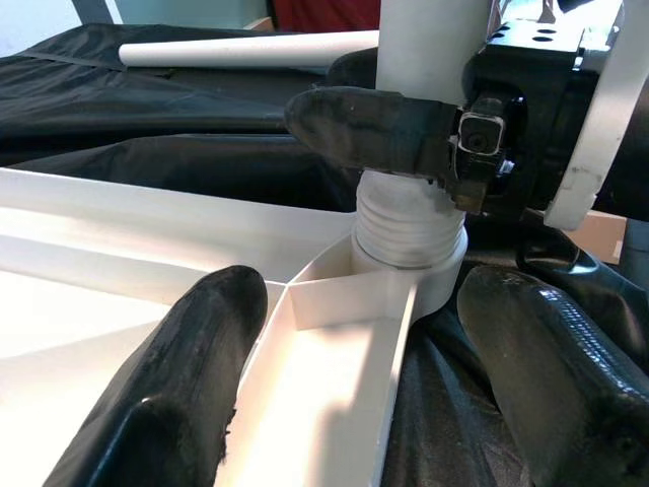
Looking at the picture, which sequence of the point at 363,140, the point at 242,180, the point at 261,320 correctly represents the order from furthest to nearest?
the point at 242,180
the point at 363,140
the point at 261,320

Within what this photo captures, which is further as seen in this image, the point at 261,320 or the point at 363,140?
the point at 363,140

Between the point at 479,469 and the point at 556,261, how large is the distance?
10.2 cm

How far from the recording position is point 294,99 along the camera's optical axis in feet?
0.47

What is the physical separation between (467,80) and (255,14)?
1.16m

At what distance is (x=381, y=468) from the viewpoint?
14.5 centimetres

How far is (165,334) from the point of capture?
0.07 metres

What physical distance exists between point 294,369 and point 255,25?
1121 millimetres

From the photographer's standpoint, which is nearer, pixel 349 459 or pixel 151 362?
pixel 151 362

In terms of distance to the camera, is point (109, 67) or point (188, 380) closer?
point (188, 380)

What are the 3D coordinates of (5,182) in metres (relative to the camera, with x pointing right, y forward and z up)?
(-0.197, 0.249, 0.038)

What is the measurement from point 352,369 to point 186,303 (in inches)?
4.40

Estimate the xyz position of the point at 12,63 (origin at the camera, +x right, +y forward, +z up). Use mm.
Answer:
(-383, 494, 218)

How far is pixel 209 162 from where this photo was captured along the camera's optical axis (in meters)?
0.26

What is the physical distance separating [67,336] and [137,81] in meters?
0.32

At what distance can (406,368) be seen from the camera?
0.584 feet

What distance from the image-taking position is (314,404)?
6.58 inches

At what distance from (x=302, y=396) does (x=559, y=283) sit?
0.13 metres

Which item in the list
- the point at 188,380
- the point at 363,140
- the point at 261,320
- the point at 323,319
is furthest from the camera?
the point at 323,319

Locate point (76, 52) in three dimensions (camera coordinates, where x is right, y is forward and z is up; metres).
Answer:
(-0.313, 0.506, 0.238)

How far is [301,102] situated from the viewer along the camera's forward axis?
139 millimetres

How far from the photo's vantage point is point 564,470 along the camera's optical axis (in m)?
0.06

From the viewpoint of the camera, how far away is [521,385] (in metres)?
0.07
